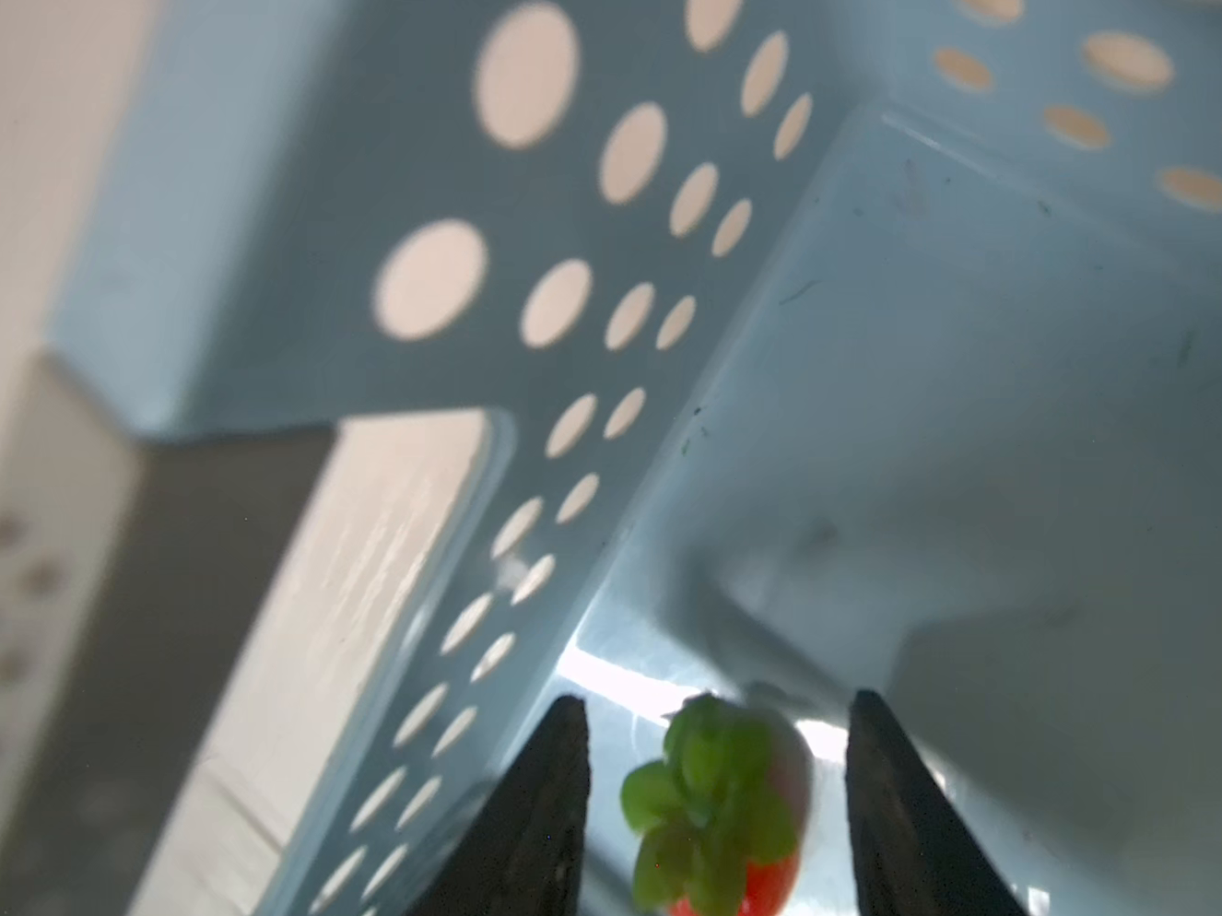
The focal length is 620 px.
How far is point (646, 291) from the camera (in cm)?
7.3
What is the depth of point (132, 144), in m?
0.033
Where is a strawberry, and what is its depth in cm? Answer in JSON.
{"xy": [711, 803], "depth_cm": 10.0}
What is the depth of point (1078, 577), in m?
0.093
